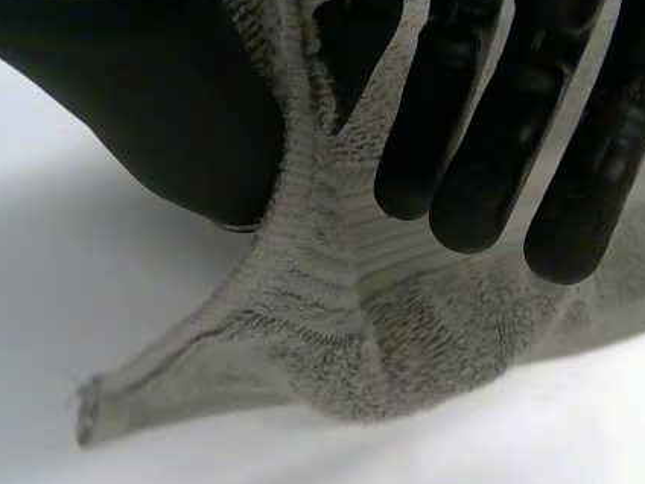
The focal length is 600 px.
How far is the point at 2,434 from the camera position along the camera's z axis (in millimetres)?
202

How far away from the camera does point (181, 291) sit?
0.730 feet

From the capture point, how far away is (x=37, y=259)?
21.1 cm

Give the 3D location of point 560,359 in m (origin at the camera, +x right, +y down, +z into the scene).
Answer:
(0.114, 0.057, 0.277)

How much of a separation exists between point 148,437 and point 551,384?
17.9 centimetres

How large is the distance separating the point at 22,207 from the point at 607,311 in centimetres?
26.3

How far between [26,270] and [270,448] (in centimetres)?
10.6

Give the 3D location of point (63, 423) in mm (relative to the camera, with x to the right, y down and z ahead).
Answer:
(-87, 62, 208)

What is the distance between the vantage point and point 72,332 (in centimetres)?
21.1

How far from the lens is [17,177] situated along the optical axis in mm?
213

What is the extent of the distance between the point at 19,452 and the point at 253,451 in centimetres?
7.7

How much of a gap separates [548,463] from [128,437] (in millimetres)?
183

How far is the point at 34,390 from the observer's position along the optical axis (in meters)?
0.206

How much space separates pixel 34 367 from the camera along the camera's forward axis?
20.7cm

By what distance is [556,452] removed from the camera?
0.268 m

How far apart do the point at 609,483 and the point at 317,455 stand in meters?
0.154

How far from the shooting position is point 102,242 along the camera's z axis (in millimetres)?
217

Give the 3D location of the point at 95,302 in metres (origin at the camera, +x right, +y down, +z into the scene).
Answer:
(-0.078, 0.021, 0.214)
